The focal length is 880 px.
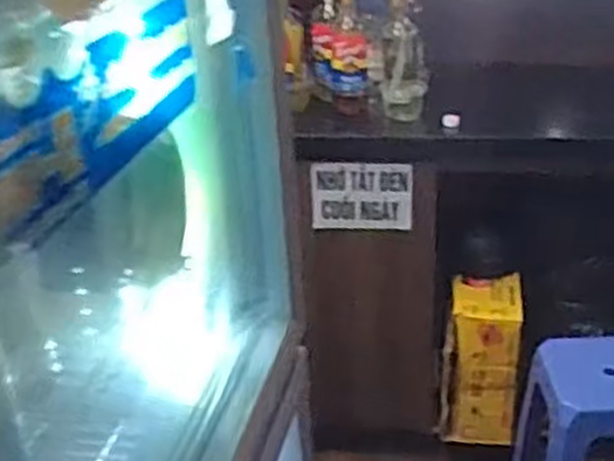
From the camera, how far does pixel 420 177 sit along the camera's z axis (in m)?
2.151

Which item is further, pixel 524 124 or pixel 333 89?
pixel 524 124

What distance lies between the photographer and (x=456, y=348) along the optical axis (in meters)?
1.898

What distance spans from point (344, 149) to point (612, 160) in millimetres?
746

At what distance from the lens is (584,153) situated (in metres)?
2.281

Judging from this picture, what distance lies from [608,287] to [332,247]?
2.508 ft

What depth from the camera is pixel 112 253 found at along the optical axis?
2.674ft

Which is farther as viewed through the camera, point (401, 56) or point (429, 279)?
point (429, 279)

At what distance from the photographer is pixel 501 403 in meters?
1.913

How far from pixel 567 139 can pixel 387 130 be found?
1.929 ft

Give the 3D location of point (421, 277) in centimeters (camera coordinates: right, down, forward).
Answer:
(28.9, 11.9, 221.7)

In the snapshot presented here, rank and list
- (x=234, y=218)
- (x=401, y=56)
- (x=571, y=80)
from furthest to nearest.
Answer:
(x=571, y=80) > (x=401, y=56) > (x=234, y=218)

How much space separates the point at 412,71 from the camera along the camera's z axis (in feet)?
6.097

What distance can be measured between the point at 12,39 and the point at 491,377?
1641mm

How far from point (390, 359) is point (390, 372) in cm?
3.5

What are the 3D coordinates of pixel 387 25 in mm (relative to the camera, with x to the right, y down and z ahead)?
(169, -429, 1862)

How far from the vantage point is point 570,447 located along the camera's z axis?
1.619 metres

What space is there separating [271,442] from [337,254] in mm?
1405

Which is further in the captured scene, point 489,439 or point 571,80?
point 571,80

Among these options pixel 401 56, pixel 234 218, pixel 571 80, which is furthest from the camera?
pixel 571 80

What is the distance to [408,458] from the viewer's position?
7.571ft

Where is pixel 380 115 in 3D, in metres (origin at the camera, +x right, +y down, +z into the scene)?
(0.163, -0.254, 1.956)

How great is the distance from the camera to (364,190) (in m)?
1.826
